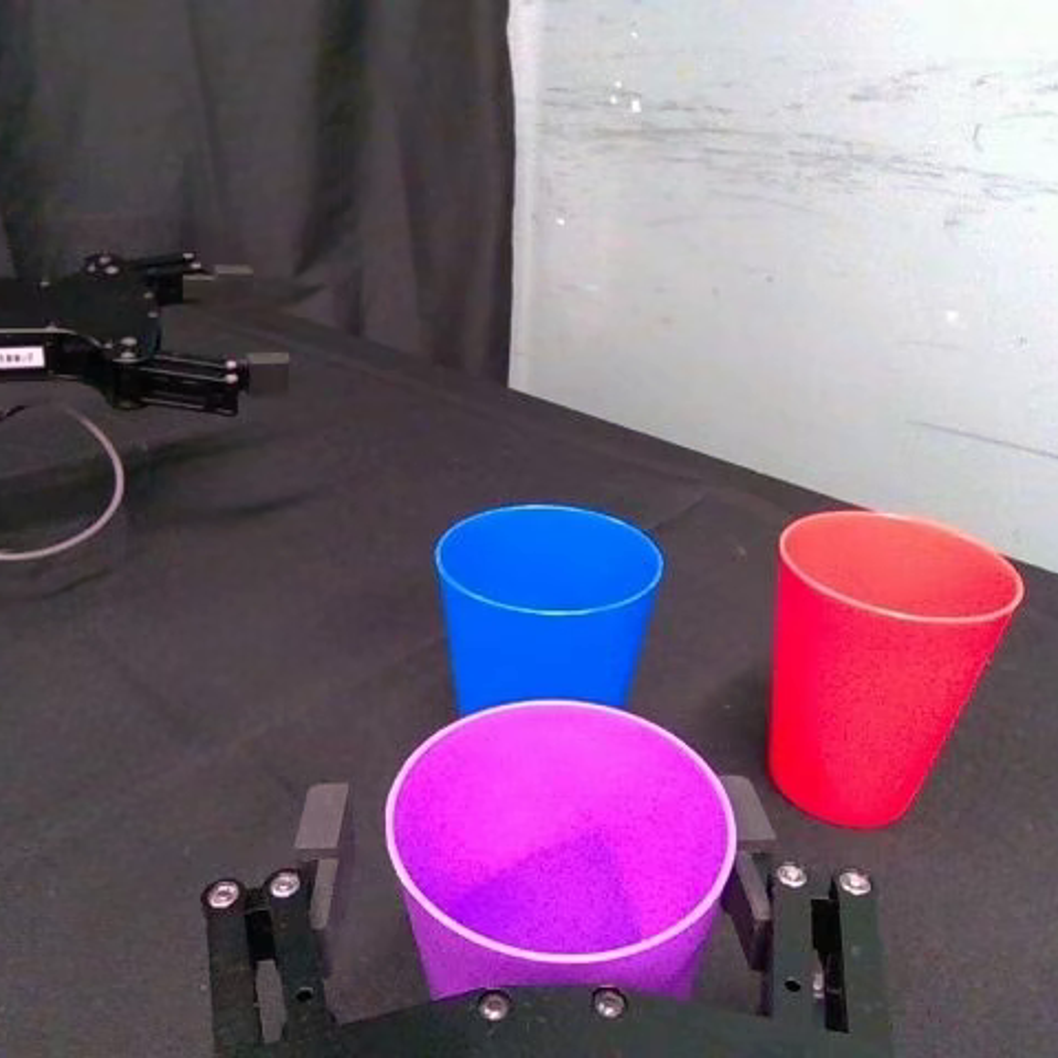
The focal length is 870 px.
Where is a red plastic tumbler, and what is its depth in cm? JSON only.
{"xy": [893, 616], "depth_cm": 21.6}
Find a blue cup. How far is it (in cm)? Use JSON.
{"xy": [545, 585], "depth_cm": 28.3}
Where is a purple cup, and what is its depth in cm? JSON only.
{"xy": [560, 836], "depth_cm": 18.8}
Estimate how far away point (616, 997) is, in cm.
12.1
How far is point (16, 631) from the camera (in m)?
0.353
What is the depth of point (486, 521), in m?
0.268
